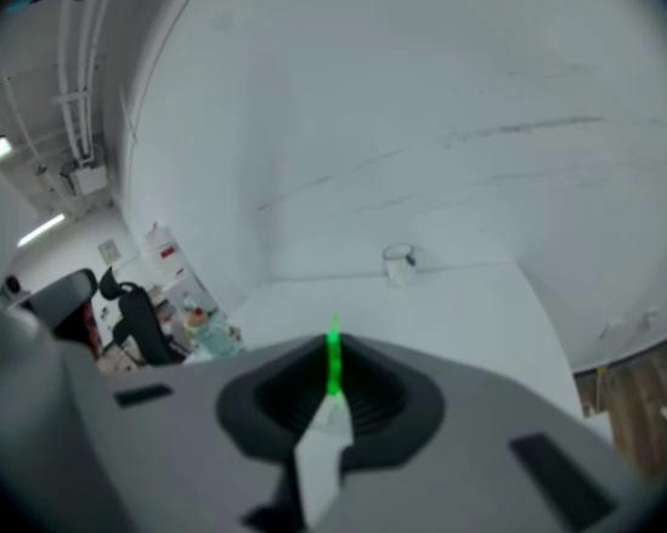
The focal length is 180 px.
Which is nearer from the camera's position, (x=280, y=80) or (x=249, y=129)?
(x=280, y=80)

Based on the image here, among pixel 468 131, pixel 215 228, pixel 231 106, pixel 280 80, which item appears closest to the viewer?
pixel 468 131

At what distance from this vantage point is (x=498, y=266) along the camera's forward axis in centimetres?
35.9

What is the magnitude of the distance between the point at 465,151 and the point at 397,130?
0.491ft

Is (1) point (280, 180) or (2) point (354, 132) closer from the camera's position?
(2) point (354, 132)

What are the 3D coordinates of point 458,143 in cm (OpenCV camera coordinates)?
(25.6, -24.3, 27.9)

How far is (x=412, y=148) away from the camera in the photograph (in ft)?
1.068

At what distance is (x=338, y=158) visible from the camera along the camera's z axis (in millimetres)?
406

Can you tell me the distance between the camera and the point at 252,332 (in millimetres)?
532

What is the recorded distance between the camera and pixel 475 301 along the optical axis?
0.323 m

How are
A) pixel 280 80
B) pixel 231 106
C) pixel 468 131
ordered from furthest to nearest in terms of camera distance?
pixel 231 106 > pixel 280 80 > pixel 468 131

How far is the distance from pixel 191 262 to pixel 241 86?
4.530 feet

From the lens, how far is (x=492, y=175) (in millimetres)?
279

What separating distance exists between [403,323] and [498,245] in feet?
0.969

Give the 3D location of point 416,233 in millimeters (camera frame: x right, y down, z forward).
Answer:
(206, -79, 428)

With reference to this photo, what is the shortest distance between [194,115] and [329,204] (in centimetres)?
70.6

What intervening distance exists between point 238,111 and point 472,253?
2.605 ft

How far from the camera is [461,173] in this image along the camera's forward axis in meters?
0.309

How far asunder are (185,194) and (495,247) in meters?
1.345

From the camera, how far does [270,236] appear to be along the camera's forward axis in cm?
66.5

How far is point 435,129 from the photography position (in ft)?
0.928

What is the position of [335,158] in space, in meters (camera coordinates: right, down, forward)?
(0.006, -0.267, 0.408)

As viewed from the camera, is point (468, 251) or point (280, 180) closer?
point (468, 251)
